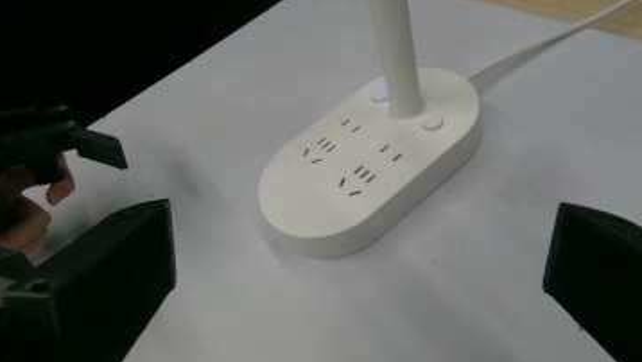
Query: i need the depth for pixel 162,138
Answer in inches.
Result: 16.3 in.
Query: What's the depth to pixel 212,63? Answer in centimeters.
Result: 48.2 cm.
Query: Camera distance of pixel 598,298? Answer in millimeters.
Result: 77 mm.
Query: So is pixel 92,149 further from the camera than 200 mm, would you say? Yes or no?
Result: Yes.
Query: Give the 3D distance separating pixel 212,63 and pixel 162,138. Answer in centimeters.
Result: 12.6 cm.
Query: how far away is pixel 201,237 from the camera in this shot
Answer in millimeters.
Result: 312 mm.
